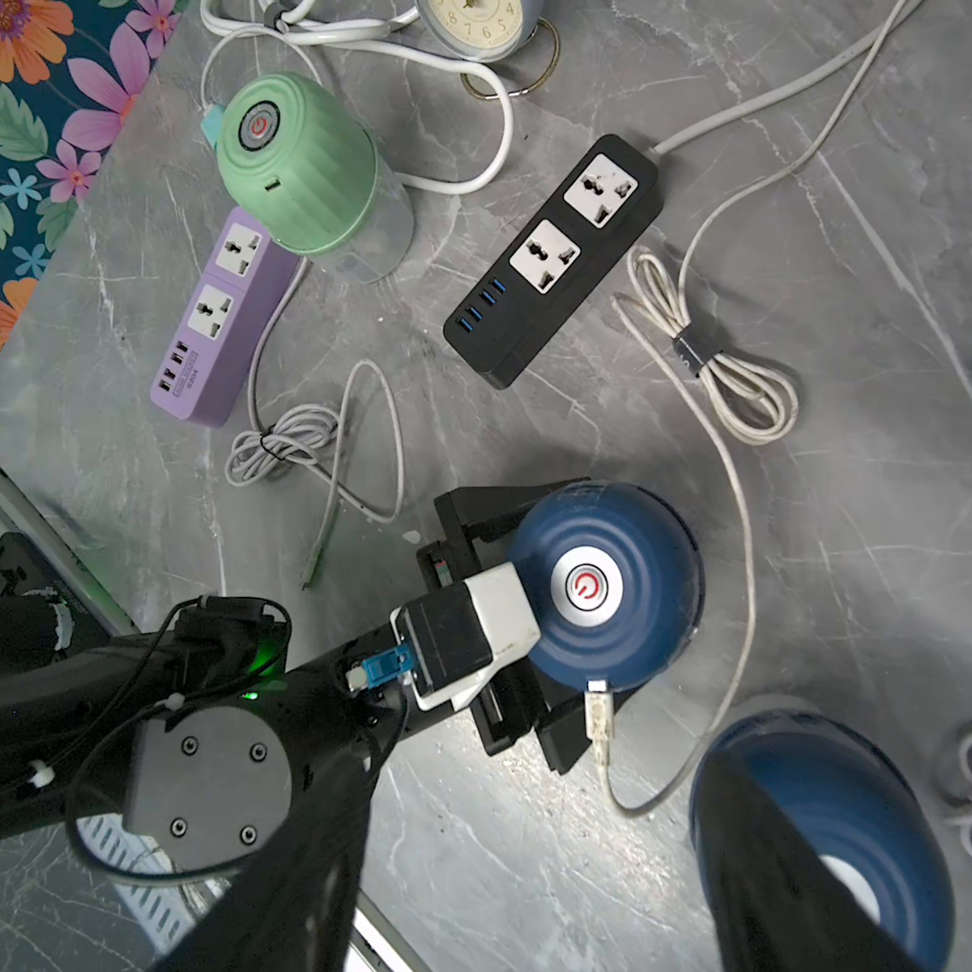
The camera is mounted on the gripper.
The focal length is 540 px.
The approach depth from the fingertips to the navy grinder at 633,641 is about 10.1 centimeters.
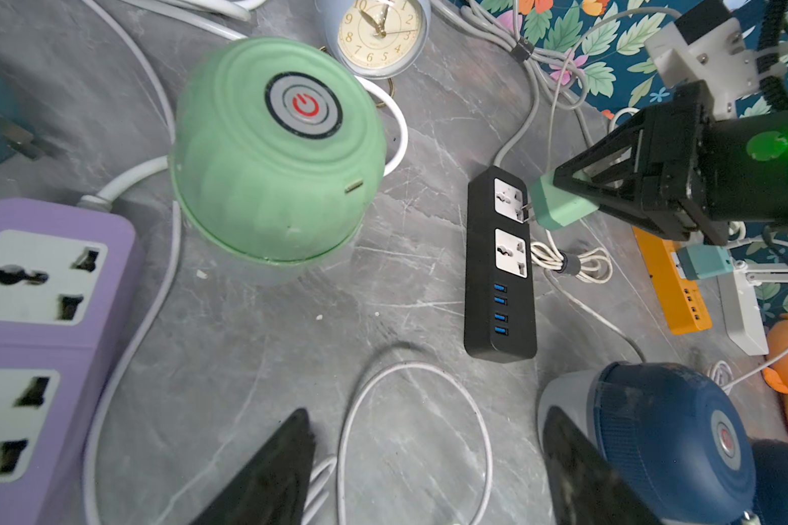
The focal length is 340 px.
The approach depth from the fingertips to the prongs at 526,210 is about 22.7 centimeters.
